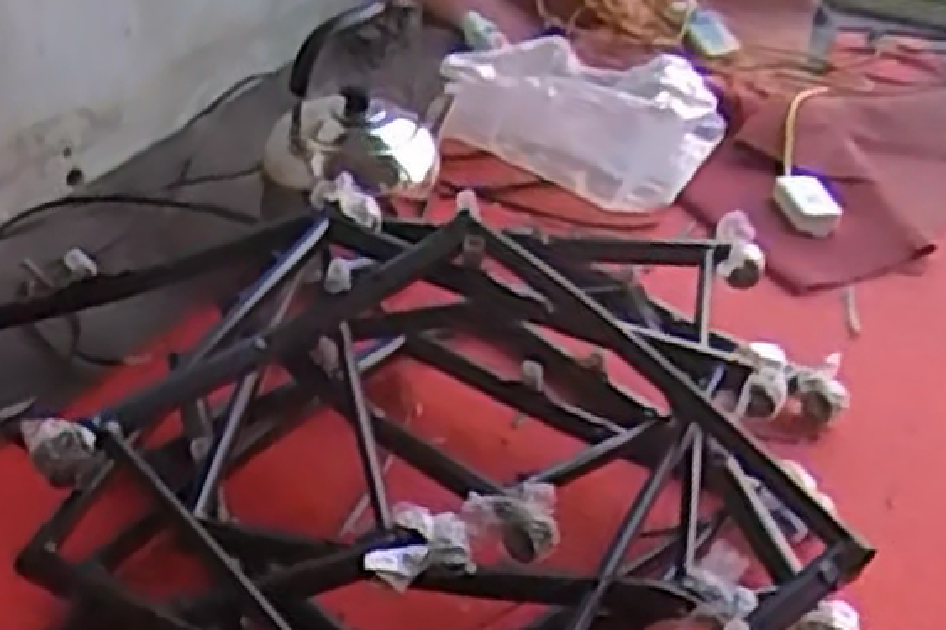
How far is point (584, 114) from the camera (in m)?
1.73
